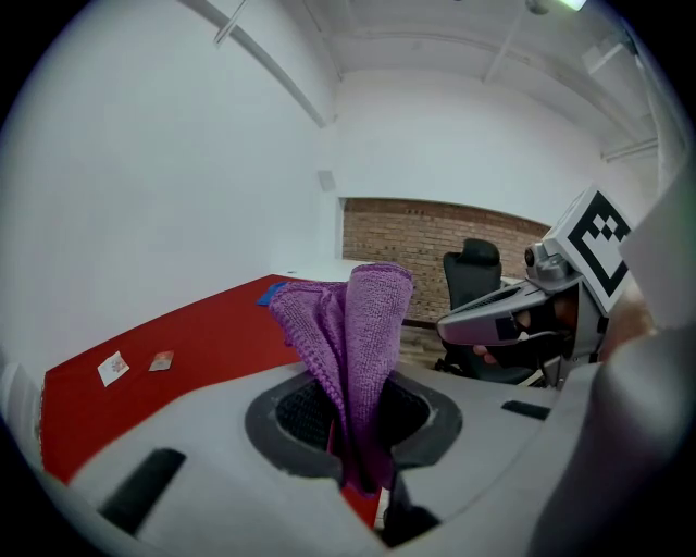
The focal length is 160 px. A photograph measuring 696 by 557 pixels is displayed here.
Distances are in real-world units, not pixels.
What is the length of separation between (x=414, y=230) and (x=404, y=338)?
4.002 ft

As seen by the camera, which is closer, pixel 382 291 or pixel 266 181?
pixel 382 291

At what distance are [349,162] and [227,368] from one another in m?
1.957

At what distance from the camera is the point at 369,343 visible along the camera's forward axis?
7.7 centimetres

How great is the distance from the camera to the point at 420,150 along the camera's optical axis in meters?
1.377

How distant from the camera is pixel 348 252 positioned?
1935 mm

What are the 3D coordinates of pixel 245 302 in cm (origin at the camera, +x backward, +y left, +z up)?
(-61.6, 43.3, -10.9)

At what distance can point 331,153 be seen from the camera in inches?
60.56

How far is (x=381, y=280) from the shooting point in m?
0.086

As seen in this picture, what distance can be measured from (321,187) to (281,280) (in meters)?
1.132

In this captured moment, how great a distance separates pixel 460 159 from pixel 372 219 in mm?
1170

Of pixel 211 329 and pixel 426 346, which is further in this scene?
pixel 426 346

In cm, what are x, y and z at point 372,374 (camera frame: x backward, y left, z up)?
(-7.0, -1.1, -4.6)

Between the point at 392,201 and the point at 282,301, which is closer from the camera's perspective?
the point at 282,301

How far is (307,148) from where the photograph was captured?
118.6 centimetres

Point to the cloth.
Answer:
[353, 326]

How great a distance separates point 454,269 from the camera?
1062mm

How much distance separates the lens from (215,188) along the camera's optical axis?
56.5 centimetres
